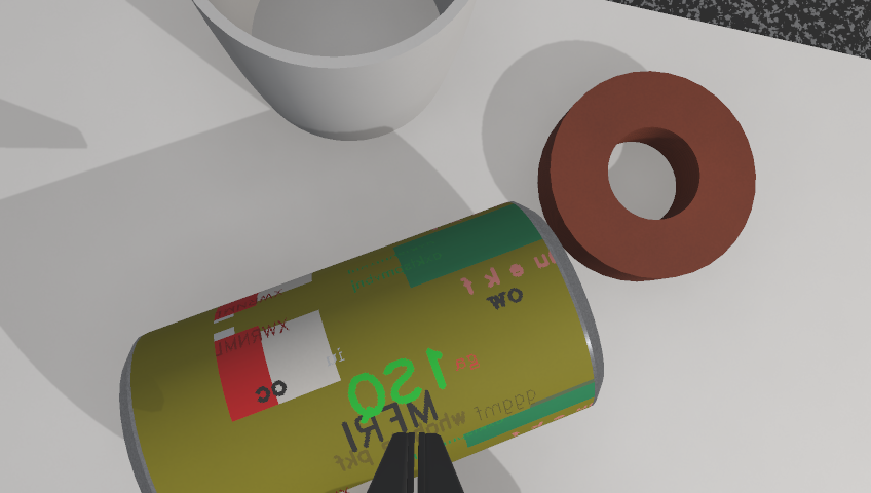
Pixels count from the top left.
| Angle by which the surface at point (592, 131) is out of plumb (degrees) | 90° |
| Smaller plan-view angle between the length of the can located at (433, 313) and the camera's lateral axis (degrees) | 21° |
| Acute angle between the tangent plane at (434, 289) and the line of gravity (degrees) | 61° |
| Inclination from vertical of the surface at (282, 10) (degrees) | 90° |
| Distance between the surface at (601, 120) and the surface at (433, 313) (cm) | 10.0 cm |
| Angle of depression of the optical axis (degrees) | 83° |
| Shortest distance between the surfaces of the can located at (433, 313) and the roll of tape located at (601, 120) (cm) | 1.5 cm |
